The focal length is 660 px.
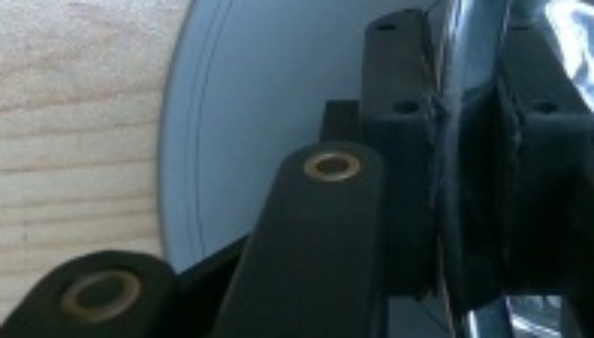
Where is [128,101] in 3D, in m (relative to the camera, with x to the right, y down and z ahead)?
(-0.028, -0.012, 0.115)

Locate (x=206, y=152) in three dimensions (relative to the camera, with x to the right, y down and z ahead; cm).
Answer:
(-1.5, -0.3, 11.6)

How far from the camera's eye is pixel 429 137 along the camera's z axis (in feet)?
0.273

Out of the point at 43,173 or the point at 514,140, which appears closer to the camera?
the point at 514,140

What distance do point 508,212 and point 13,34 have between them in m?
0.081

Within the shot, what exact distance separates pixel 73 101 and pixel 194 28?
22mm

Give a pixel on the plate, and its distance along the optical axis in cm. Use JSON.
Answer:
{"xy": [297, 31], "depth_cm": 12.1}

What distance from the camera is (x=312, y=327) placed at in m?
0.057

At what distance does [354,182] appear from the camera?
7.6 centimetres

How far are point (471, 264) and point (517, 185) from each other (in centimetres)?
1.3

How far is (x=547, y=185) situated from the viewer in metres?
0.081

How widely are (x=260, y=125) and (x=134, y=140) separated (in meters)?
0.021

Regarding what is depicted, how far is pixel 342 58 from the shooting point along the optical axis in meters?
0.125

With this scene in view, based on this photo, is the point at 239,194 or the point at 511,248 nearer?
the point at 511,248

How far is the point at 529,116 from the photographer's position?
78 millimetres

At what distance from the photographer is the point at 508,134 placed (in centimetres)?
8.2

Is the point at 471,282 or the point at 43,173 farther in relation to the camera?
the point at 43,173

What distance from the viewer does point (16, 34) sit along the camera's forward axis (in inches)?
4.31
